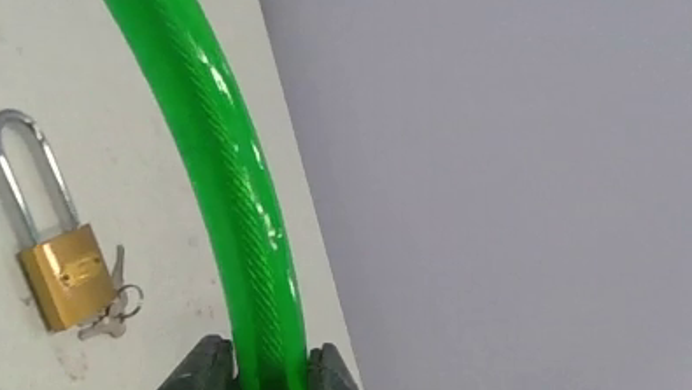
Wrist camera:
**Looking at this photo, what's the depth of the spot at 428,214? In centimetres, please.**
90.3

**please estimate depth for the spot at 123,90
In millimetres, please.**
529

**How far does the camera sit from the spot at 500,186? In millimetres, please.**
885

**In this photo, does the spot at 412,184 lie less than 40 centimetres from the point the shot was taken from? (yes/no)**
no

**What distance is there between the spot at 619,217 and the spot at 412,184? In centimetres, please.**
23.2

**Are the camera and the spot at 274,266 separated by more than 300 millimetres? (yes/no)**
no

